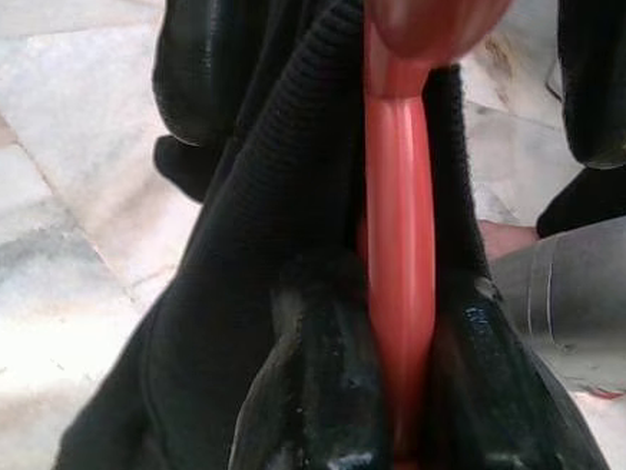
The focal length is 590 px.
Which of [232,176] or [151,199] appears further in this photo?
[151,199]

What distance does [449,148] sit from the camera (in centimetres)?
8.1

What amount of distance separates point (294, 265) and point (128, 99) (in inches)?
38.77

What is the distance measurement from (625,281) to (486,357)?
10.15 inches

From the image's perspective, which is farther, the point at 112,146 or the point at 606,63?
the point at 112,146

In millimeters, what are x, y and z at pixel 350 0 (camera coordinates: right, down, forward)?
(5, -31, 74)

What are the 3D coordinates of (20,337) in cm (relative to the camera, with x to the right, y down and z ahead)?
(-38.3, 13.4, 77.1)

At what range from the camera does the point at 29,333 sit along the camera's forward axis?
2.546 ft

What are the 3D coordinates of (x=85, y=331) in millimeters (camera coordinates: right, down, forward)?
(-307, 131, 794)

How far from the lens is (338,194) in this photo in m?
0.092

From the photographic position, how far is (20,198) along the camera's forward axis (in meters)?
0.866

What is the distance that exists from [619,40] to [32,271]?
0.851 metres

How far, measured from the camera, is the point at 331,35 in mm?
76

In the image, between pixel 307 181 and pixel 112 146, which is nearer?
pixel 307 181

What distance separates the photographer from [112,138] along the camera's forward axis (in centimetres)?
94.9

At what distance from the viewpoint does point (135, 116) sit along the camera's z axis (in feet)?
3.209

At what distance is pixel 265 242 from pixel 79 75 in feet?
3.330

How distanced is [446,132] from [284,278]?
1.25 inches

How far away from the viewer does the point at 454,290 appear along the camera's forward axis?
74 millimetres

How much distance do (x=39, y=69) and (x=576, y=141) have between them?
3.445ft

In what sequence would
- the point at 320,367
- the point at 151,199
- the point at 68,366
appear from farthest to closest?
the point at 151,199, the point at 68,366, the point at 320,367

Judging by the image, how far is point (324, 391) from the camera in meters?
0.061

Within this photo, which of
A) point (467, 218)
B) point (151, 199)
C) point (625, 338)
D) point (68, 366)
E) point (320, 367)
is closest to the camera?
point (320, 367)
